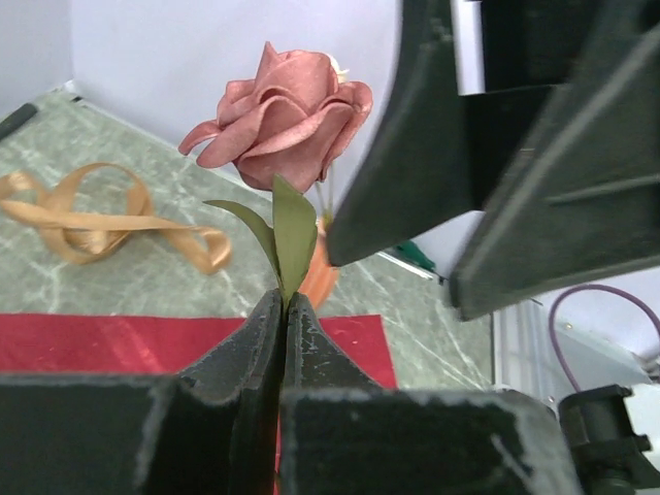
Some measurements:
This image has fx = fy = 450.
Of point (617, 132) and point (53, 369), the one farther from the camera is point (53, 369).
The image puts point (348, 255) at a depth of 16.0 centimetres.
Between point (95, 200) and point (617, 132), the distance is 52.9 centimetres.
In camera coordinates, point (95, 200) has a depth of 51.1 centimetres.
